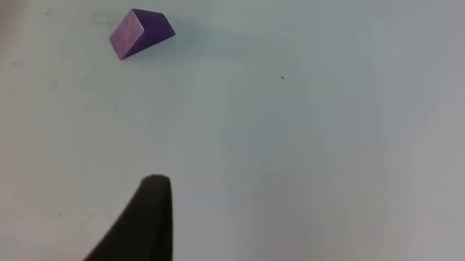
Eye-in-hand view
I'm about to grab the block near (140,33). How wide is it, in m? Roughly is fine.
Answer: 0.04 m
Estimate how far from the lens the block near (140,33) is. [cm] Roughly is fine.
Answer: 47 cm
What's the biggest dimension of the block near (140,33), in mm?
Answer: 58 mm
